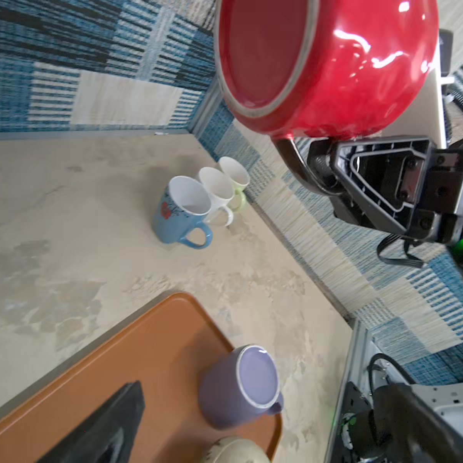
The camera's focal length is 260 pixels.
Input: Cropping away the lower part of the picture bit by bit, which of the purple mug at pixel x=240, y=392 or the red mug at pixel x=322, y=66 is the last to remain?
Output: the red mug
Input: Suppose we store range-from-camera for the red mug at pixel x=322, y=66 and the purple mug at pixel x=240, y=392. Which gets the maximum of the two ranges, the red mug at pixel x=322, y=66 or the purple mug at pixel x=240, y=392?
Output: the purple mug
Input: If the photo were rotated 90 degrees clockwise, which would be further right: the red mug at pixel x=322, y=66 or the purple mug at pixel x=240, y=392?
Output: the red mug
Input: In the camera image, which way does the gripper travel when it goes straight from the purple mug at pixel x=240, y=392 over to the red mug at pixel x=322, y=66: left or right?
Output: right
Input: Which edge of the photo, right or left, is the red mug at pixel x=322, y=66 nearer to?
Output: right
